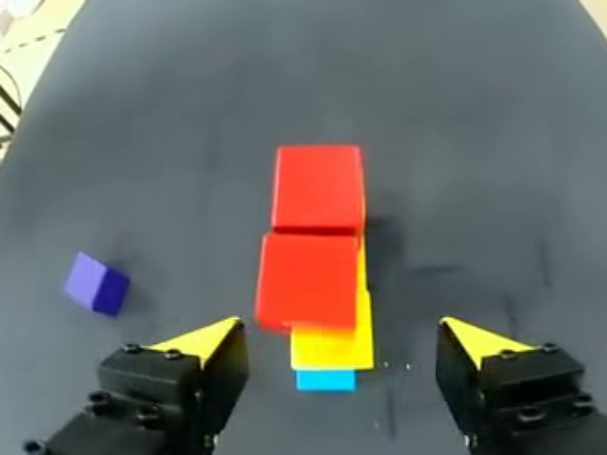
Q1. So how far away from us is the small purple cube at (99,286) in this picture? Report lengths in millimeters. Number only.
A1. 191

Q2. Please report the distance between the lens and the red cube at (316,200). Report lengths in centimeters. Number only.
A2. 12.2

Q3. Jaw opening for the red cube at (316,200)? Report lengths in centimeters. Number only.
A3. 2.9

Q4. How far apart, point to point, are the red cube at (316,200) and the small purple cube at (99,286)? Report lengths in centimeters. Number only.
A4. 17.2

